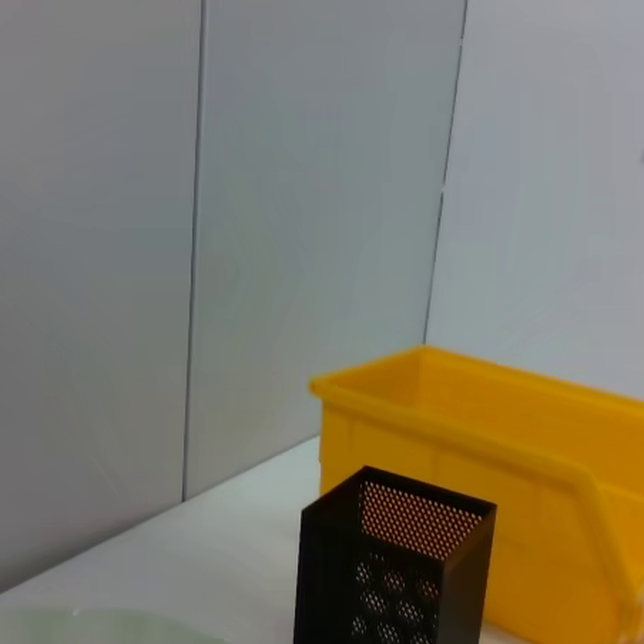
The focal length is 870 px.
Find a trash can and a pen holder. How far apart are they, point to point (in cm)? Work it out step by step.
Trash can: pixel (509, 486), depth ≈ 48.8 cm
Pen holder: pixel (386, 593), depth ≈ 39.6 cm
Offset across the image ≈ 9.3 cm
Depth offset = 48.8 - 39.6 = 9.2 cm
Total distance = √(offset across the image² + depth offset²) = √(9.3² + 9.2²) = 13.1 cm
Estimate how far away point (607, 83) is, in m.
0.81
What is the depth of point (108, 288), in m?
0.56
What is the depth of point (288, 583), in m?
0.56
